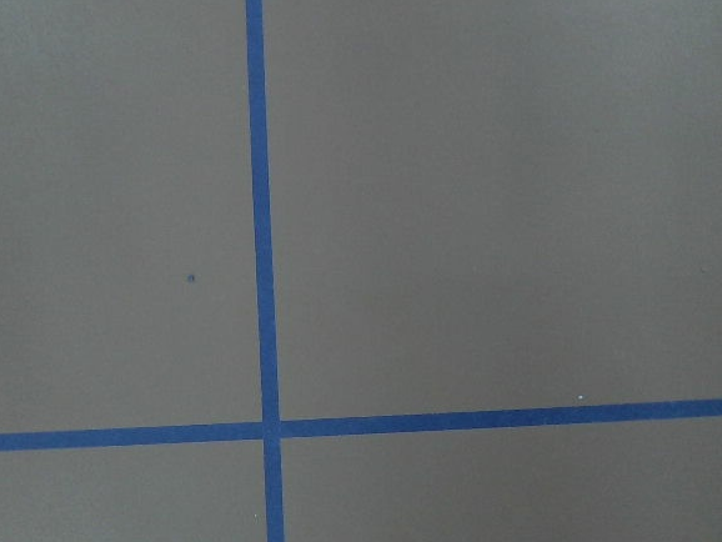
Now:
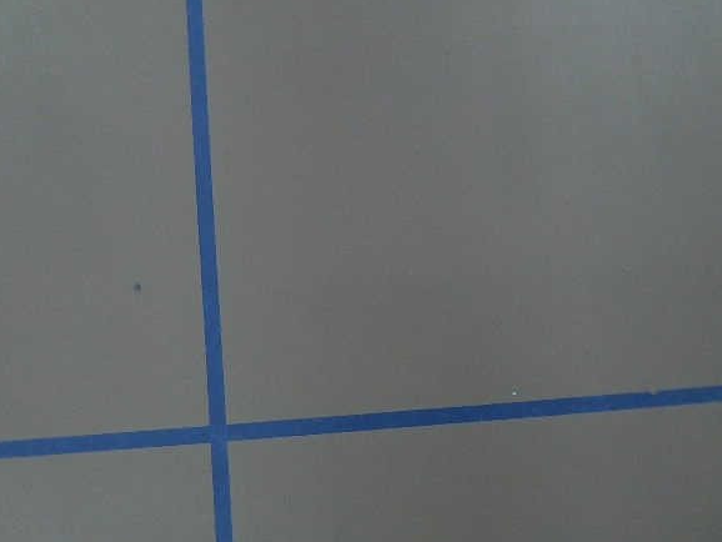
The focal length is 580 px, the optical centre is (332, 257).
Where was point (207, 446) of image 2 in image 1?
[260, 442]
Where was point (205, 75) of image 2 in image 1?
[263, 60]
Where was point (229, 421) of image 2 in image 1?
[282, 417]
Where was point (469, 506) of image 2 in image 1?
[530, 513]
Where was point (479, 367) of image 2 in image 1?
[544, 369]
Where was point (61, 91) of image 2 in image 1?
[117, 76]
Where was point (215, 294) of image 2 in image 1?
[270, 286]
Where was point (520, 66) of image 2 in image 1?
[594, 52]
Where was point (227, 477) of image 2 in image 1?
[280, 475]
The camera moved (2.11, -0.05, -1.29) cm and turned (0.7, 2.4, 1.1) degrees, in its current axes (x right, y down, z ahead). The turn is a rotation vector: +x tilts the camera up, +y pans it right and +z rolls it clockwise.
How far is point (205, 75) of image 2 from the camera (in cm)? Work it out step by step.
Same point in image 1: (263, 60)
Lens distortion: small
Without the rotation = (263, 60) rotated by (-0.7, -2.4, -1.1) degrees = (235, 68)
Disparity in x = 235 - 205 = 30 px
Pixels from centre = 235 - 332 = -97 px
Depth = (focal length × move right - pixels from centre × move ahead) / disparity = (580 × 2.11 - (-97) × (-1.29)) / 30 = (1223.8 - 125.13) / 30 = 1098.67 / 30 = 36.6 cm
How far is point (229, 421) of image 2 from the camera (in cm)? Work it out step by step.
Same point in image 1: (282, 417)
Lens distortion: small
Without the rotation = (282, 417) rotated by (-0.7, -2.4, -1.1) degrees = (260, 427)
Disparity in x = 260 - 229 = 31 px
Pixels from centre = 260 - 332 = -72 px
Depth = (focal length × move right - pixels from centre × move ahead) / disparity = (580 × 2.11 - (-72) × (-1.29)) / 31 = (1223.8 - 92.88) / 31 = 1130.92 / 31 = 36.5 cm
